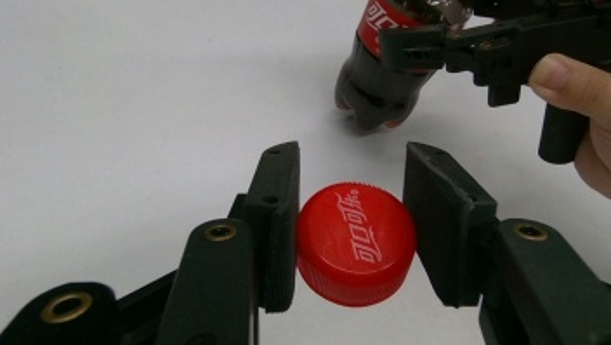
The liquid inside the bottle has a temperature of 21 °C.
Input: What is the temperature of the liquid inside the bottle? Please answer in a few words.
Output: It is 21 °C.
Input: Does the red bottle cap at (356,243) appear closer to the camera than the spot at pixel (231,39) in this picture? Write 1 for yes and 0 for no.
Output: 1
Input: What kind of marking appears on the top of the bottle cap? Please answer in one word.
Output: Writing
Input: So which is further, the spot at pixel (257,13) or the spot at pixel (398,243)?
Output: the spot at pixel (257,13)
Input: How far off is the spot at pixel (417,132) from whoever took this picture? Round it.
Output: approx. 13 inches
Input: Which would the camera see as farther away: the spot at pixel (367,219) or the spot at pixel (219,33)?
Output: the spot at pixel (219,33)
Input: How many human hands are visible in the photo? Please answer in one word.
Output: One
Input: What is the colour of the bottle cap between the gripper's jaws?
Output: The bottle cap is red.
